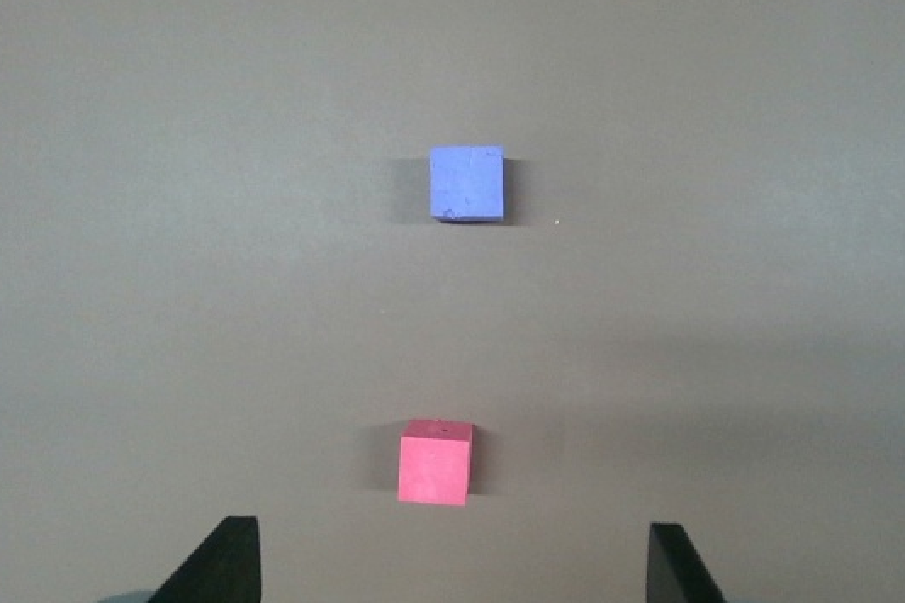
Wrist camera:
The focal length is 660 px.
<question>Relative to the gripper, how far over to the left or right is the red-pink cube located at (435, 447)? Roughly is fine.</question>
<answer>0.04 m left</answer>
<question>What's the distance between the gripper's fingertips and the purple-blue cube located at (466, 172)? Roughly is fine.</question>
<answer>~0.43 m</answer>
<question>With 0.2 m more along my pointing direction, would I still be short of the red-pink cube located at (435, 447)?</question>
<answer>Yep</answer>
